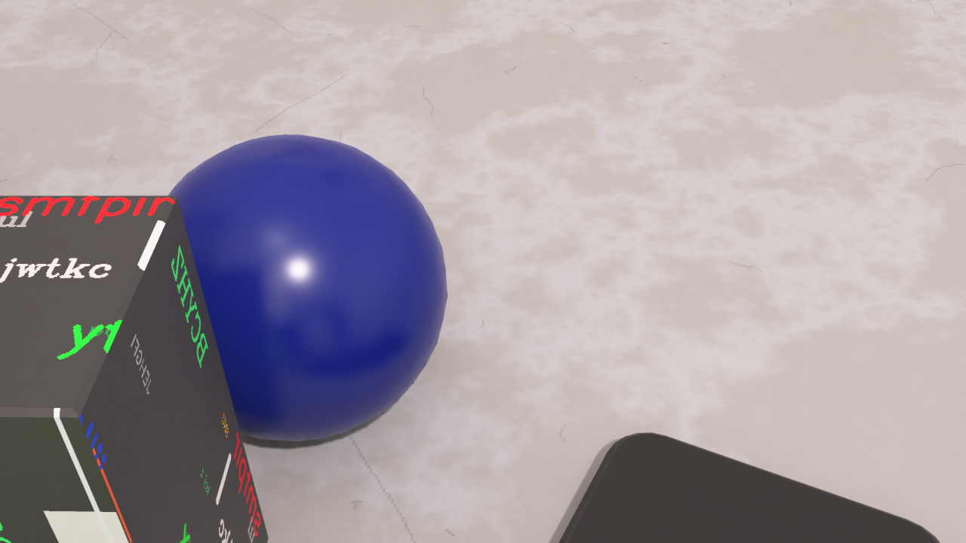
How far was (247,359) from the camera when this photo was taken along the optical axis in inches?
7.80

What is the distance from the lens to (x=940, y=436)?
23.4 centimetres

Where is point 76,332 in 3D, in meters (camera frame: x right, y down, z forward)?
(-0.053, 0.008, 0.136)

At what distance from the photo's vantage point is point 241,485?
0.647 ft

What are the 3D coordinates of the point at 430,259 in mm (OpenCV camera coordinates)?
(-11, -3, 216)

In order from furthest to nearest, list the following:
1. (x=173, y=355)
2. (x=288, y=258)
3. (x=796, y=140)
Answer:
(x=796, y=140) > (x=288, y=258) > (x=173, y=355)

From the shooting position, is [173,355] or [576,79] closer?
[173,355]

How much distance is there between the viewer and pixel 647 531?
0.679 ft

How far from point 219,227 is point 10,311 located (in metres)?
0.062

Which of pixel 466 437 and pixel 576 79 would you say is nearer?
pixel 466 437

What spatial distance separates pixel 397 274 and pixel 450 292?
0.071 metres

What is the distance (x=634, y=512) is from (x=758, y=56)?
21.4 cm

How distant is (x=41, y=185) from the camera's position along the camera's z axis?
1.050ft

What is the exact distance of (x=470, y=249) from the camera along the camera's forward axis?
290mm

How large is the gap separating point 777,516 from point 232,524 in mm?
107

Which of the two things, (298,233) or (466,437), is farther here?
(466,437)

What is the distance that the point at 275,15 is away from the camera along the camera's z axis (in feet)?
1.328

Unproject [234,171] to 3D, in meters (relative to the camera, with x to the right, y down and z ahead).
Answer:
(-0.049, -0.020, 0.206)

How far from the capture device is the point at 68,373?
0.429 ft

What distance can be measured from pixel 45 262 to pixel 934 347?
8.08 inches

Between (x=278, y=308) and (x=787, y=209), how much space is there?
16.6 centimetres

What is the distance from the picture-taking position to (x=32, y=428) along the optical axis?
0.128 meters

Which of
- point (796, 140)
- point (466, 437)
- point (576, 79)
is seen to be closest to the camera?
point (466, 437)
